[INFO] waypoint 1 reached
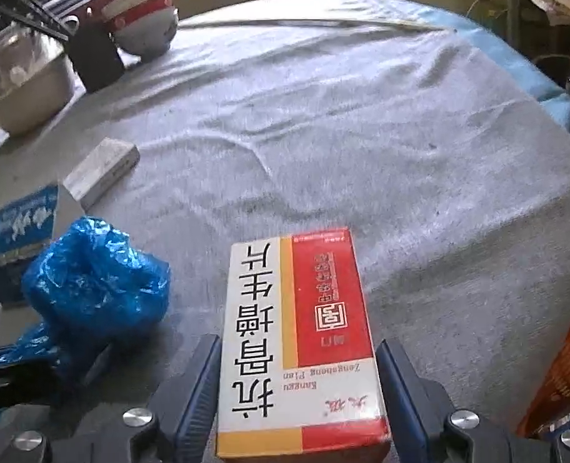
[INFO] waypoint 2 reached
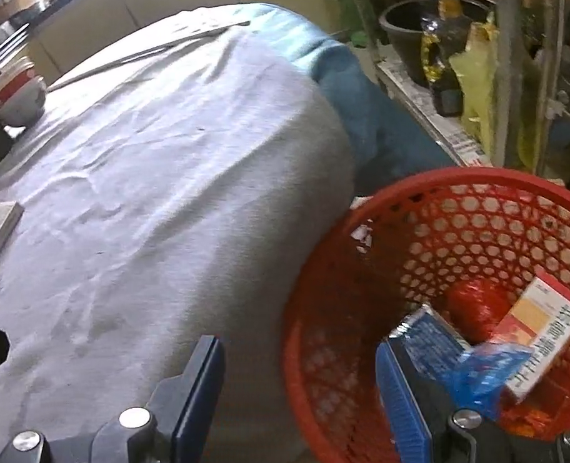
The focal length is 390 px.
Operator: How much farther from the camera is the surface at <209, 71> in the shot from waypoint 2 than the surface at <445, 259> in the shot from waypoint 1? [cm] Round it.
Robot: 21
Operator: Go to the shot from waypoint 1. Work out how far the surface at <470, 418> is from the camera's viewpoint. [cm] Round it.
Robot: 7
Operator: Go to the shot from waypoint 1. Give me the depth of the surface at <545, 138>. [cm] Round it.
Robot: 20
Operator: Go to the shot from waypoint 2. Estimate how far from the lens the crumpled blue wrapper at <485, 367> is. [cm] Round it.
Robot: 22
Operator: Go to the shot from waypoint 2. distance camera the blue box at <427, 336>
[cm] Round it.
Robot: 28
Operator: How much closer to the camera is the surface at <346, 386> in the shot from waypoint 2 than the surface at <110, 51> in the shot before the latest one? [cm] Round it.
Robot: 25
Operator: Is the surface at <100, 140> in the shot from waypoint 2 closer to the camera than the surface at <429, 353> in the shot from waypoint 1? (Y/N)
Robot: N.
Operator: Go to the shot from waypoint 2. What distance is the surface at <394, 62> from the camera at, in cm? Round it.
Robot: 101
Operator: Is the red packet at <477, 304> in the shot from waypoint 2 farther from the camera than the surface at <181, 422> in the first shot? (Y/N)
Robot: Y.
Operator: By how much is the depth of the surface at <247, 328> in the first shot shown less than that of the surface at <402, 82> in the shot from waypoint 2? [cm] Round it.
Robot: 83
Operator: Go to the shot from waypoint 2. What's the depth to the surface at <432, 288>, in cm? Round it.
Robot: 33
